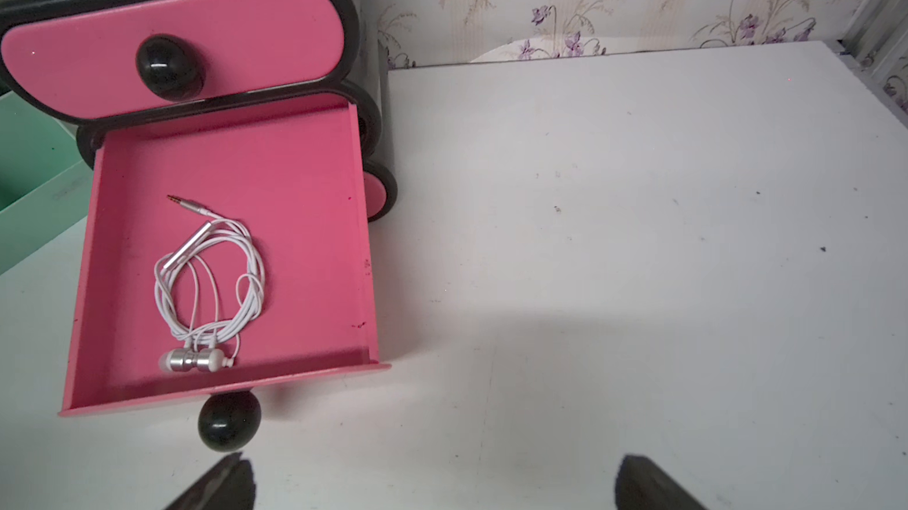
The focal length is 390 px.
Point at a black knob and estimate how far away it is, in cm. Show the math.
Pixel: (170, 70)
Opposite edges: (144, 82), (195, 55)
Apparent size = √((195 - 144)² + (82 - 55)²) = 58 px
Actual size ≈ 2.9 cm
Distance from the camera = focal length × actual size / apparent size = 390 × 2.9 / 58 = 19.5 cm
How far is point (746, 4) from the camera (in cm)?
43.7
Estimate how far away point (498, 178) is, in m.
0.35
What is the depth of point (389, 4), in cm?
45.3
